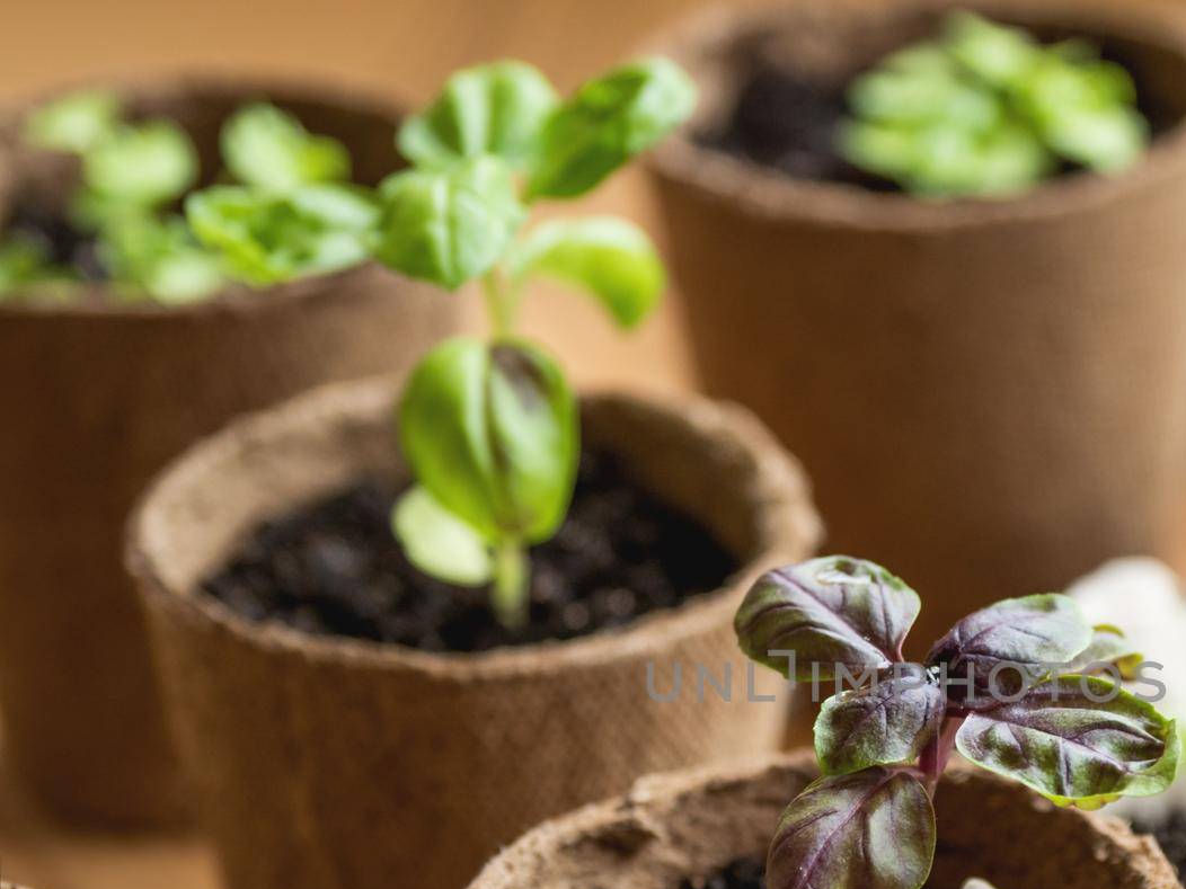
(1) What is the depth value of the surface at column 892, row 452?
Solution: 530mm.
(2) distance camera the brown fiber pot seen at column 417, row 762
Solution: 406mm.
(3) Check which of the tiny green sprout seen at column 895, row 775 and the rim of peat pot seen at column 246, row 447 is farther from the camera.
Solution: The rim of peat pot.
(4) So is the surface at column 197, row 118 further from the camera than 200mm, would you say? Write 1 for yes and 0 for no.
Solution: 1
